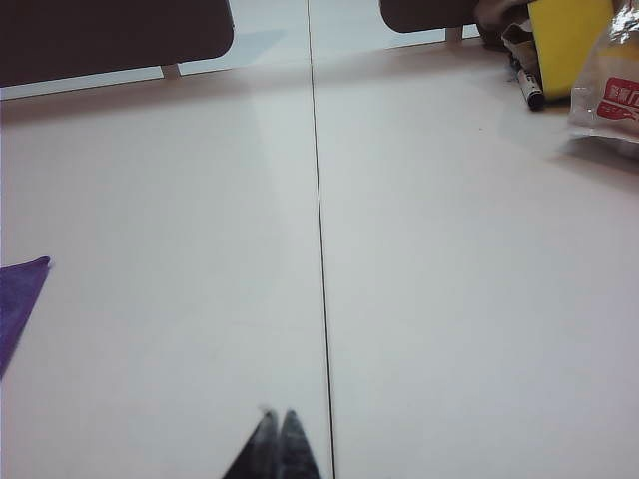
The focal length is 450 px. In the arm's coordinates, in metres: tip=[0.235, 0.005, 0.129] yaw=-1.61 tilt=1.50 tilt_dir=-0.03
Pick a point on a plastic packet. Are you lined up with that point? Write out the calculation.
Plastic packet: pixel (611, 85)
Going straight down, the gripper lands: below the image
Error right in the image ≈ 0.208 m
Error up in the image ≈ 0.286 m
Image right, in the arm's axes = (cos(yaw), sin(yaw)) = (cos(-1.61), sin(-1.61)) = (-0.039, -0.999)
Image up, in the arm's axes = (-sin(yaw), cos(yaw)) = (0.999, -0.039)
Move = error right × image right + error up × image up = 0.208 × (-0.039, -0.999) + 0.286 × (0.999, -0.039) = (0.278, -0.219) m
Goal = tip + move = (0.235, 0.005) + (0.278, -0.219) = (0.513, -0.214) m
Distance to move = √(0.278² + (-0.219)²) = 0.354 m
Lined up (within 0.02 m)? 0.354 ≥ 0.02, so no
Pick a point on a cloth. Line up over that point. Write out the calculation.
Cloth: pixel (18, 294)
Going straight down, the gripper lands: below the image
Error right in the image ≈ -0.218 m
Error up in the image ≈ 0.168 m
Image right, in the arm's axes = (cos(yaw), sin(yaw)) = (cos(-1.61), sin(-1.61)) = (-0.039, -0.999)
Image up, in the arm's axes = (-sin(yaw), cos(yaw)) = (0.999, -0.039)
Move = error right × image right + error up × image up = -0.218 × (-0.039, -0.999) + 0.168 × (0.999, -0.039) = (0.176, 0.211) m
Goal = tip + move = (0.235, 0.005) + (0.176, 0.211) = (0.411, 0.216) m
Distance to move = √(0.176² + 0.211²) = 0.275 m
Lined up already (within 0.02 m)? 0.275 ≥ 0.02, so no
